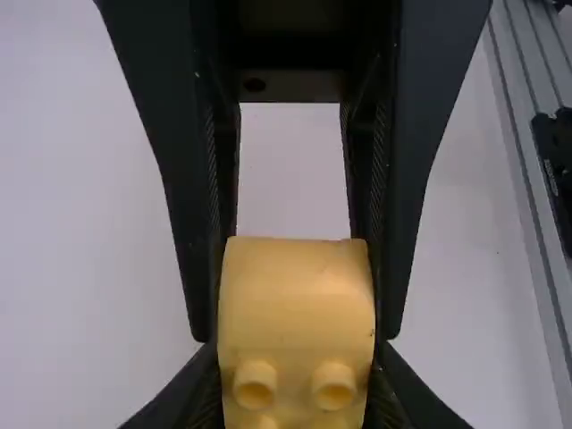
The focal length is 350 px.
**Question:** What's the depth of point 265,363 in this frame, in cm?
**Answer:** The camera sees point 265,363 at a depth of 7.0 centimetres.

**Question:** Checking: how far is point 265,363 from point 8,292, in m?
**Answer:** Going straight from point 265,363 to point 8,292 covers 0.283 metres.

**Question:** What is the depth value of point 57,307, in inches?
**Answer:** Point 57,307 has a depth from the camera of 10.3 inches.

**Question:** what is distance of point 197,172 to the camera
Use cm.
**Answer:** From where the picture was taken, point 197,172 is about 6.2 centimetres away.

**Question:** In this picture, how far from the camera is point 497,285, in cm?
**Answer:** From where the picture was taken, point 497,285 is about 34.6 centimetres away.

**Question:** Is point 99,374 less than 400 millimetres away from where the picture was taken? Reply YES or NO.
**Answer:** YES.

